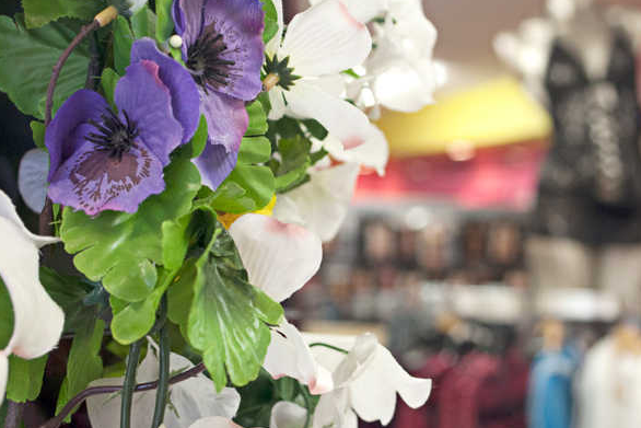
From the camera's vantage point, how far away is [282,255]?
1.40 ft

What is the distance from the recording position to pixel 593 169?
2791mm

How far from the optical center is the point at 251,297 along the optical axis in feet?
1.38

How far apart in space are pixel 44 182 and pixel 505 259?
556 centimetres

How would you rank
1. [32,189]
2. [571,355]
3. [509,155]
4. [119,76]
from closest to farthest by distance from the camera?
[119,76] → [32,189] → [571,355] → [509,155]

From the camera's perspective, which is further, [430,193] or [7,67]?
[430,193]

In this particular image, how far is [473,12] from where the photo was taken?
364cm

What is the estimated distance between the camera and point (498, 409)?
82.1 inches

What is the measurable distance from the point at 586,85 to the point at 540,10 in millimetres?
784

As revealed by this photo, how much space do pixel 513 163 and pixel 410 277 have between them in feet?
3.74

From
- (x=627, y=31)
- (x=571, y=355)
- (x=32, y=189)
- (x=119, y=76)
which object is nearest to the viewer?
(x=119, y=76)

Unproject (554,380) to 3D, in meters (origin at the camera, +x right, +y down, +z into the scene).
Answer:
(0.57, 0.41, 2.00)

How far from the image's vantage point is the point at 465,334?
261 cm

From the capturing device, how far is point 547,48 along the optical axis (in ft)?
10.2

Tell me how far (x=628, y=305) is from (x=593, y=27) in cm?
118

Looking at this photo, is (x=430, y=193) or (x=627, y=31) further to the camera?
(x=430, y=193)

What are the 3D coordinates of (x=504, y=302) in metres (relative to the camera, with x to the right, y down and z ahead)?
(0.66, 0.31, 2.90)

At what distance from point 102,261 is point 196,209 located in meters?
0.05

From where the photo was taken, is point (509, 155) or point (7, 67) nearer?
point (7, 67)

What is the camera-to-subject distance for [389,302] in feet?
11.6

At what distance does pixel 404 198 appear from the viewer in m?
6.37

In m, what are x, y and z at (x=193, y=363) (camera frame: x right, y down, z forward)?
(-0.07, 0.09, 0.48)

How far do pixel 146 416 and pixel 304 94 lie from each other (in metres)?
0.21
